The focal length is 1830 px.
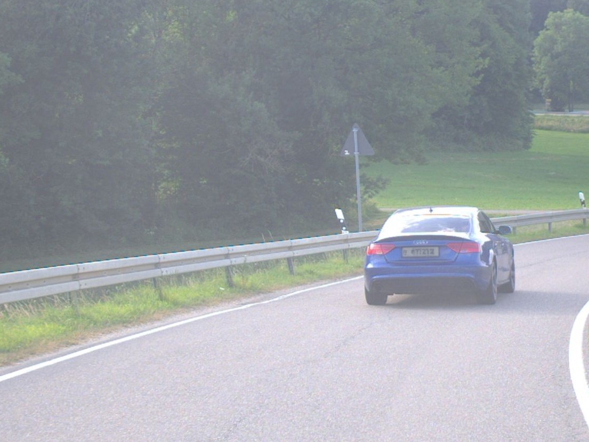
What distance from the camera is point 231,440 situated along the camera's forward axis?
11804 mm

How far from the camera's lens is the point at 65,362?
1739cm

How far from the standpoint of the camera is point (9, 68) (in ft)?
232

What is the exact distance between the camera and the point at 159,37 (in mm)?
74983

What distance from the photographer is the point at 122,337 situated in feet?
68.0

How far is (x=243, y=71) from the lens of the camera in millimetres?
79087

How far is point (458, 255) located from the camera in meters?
24.0

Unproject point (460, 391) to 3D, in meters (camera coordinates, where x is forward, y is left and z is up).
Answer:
(14.88, -1.36, -1.38)

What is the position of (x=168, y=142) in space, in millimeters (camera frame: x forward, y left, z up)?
(73936, 5101, 3164)

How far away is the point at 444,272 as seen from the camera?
23.8 m

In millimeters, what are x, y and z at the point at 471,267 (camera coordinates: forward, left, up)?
(24055, -2342, -612)

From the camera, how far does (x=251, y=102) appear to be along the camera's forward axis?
78.6 metres
